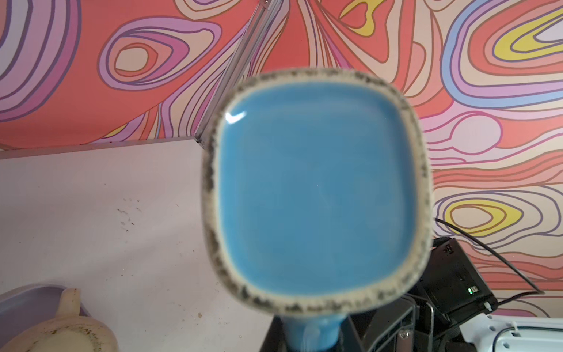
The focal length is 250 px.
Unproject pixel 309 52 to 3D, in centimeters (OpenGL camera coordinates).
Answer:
(7.7, 30.3, -63.7)

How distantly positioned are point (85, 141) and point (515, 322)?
0.787 m

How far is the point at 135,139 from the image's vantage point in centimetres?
66.4

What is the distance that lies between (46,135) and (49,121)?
29 millimetres

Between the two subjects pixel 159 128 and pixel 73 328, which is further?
pixel 159 128

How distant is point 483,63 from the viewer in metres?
0.463

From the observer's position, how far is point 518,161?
18.28 inches

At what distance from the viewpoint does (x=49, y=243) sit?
38.9 cm

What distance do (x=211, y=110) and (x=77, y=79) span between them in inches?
13.64

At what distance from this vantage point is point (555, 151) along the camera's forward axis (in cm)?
43.2

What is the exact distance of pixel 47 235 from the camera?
39.6cm

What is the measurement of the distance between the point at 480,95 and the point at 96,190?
0.778 m

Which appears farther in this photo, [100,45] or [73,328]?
[100,45]

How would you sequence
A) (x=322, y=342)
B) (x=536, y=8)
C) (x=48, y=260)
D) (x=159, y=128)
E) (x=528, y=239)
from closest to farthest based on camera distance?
1. (x=322, y=342)
2. (x=48, y=260)
3. (x=536, y=8)
4. (x=528, y=239)
5. (x=159, y=128)

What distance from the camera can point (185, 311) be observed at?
41.3 centimetres

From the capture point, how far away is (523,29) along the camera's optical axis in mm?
422

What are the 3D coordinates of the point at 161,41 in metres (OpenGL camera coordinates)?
(-0.246, 0.262, -0.544)

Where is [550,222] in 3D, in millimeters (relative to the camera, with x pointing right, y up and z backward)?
(575, -93, -459)

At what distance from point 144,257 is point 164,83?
37.8cm

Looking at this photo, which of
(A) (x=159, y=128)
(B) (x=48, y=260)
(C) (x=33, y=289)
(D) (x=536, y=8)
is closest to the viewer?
(C) (x=33, y=289)

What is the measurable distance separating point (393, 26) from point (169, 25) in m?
0.483

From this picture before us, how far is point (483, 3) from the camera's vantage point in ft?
1.459

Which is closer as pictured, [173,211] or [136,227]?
[136,227]
